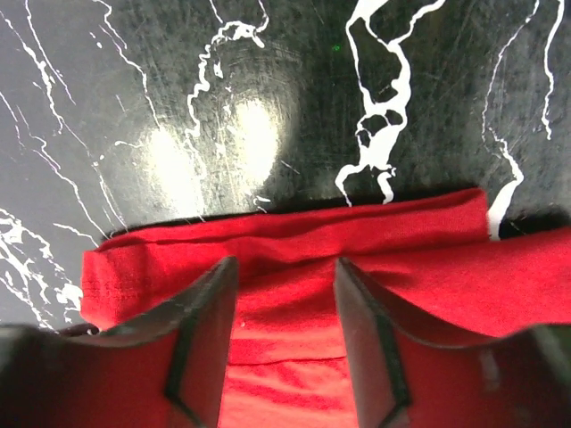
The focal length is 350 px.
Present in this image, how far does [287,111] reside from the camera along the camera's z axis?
0.122m

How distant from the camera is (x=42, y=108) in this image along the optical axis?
0.472ft

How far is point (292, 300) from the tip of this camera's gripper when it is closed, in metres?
0.016

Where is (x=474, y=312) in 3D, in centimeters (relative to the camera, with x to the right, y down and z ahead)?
(7.1, 3.6, 13.3)

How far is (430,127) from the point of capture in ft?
0.376

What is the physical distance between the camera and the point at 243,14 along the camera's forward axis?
10.9 centimetres

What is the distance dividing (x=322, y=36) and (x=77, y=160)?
11.9 cm

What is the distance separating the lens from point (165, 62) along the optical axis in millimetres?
123

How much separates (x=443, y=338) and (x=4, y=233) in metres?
0.228

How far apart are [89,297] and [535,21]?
0.678 feet

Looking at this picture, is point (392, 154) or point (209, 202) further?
point (209, 202)

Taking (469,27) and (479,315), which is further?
(479,315)

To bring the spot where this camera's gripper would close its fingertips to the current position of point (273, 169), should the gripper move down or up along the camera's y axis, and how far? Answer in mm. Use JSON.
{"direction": "up", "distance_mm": 38}

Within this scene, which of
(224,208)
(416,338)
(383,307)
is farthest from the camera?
(224,208)

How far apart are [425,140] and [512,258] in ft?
0.167

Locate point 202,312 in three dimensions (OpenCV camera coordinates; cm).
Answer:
(-2.3, 2.5, 9.2)

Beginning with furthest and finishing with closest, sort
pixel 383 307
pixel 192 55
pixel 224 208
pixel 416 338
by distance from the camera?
1. pixel 224 208
2. pixel 192 55
3. pixel 383 307
4. pixel 416 338

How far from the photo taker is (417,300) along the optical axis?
0.134 m

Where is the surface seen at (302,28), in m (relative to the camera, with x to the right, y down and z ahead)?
(0.004, -0.059, 0.107)

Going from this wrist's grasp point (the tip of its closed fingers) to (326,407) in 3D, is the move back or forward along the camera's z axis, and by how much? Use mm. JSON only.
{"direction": "forward", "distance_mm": 53}

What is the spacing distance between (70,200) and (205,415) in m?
0.127

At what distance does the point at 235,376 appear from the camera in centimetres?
19.4

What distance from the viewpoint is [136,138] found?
0.465 feet

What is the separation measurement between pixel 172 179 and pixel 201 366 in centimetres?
8.4

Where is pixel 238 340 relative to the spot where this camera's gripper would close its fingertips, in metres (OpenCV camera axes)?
(-0.023, 0.040, 0.021)

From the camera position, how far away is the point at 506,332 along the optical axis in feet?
0.444
